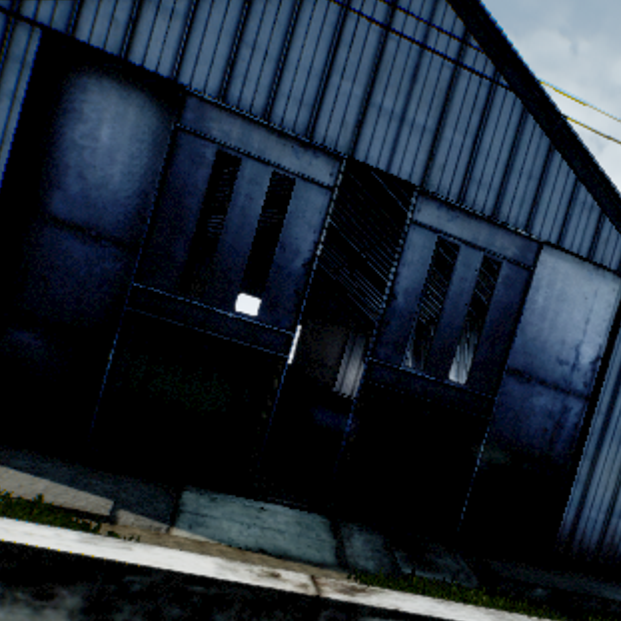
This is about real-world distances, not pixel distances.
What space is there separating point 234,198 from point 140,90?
3.72m

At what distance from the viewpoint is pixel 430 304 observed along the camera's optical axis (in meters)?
45.7

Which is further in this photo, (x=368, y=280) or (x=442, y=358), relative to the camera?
(x=368, y=280)

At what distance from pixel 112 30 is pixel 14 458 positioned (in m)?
11.4

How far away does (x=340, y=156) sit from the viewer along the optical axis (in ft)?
66.5

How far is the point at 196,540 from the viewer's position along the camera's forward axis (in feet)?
51.4

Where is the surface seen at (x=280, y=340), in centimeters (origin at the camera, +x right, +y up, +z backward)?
(-77, -99, -1960)

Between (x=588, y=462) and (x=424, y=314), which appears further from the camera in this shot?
(x=424, y=314)

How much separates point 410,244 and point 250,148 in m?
5.28

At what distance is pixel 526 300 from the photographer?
819 inches

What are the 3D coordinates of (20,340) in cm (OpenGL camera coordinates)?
(-766, -104, -1925)

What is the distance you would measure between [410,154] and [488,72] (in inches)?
147

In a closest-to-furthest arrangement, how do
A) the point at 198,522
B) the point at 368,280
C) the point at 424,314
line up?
the point at 198,522 < the point at 424,314 < the point at 368,280

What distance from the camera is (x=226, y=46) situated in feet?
66.1

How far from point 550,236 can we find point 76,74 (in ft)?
47.6

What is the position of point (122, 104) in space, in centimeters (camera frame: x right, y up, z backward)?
(-484, 532, -2011)

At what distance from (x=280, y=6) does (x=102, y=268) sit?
8885 mm

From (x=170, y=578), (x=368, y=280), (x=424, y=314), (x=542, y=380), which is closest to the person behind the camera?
(x=170, y=578)

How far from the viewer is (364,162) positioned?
2043 centimetres

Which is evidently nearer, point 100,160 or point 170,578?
point 170,578

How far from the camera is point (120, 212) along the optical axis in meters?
19.9

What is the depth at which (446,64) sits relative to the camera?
21121 millimetres

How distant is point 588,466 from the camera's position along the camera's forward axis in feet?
68.9
